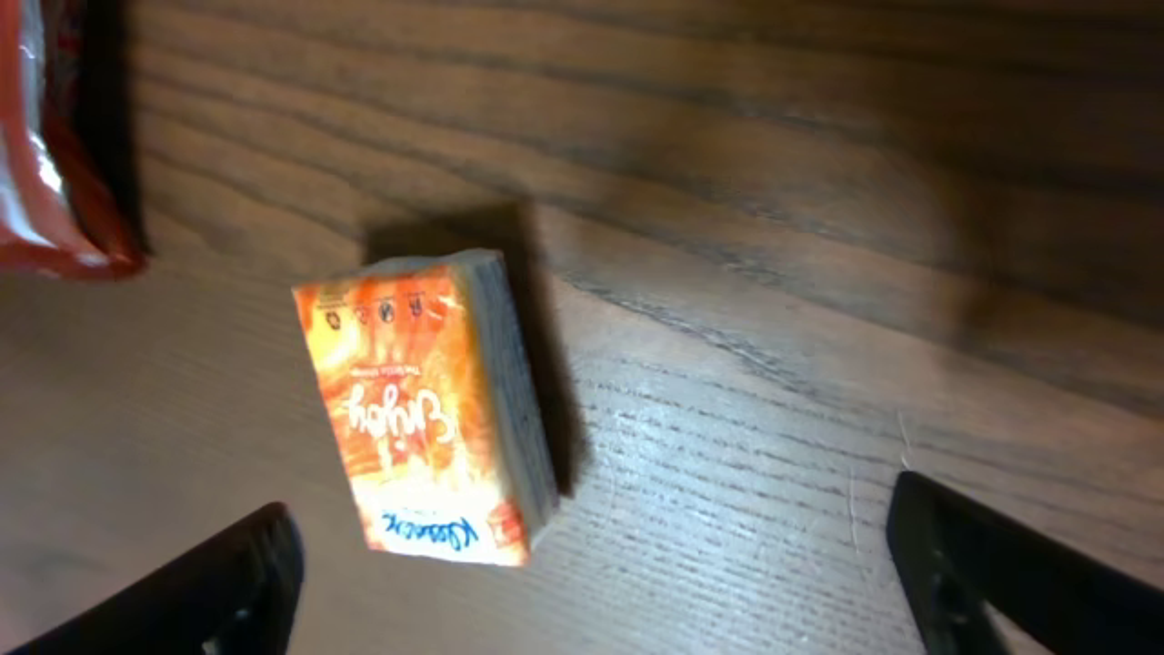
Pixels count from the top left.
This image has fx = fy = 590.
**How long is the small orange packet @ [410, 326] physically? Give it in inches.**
2.9 inches

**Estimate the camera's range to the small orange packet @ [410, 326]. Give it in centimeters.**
13.1 centimeters

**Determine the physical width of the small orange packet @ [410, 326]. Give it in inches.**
2.0 inches

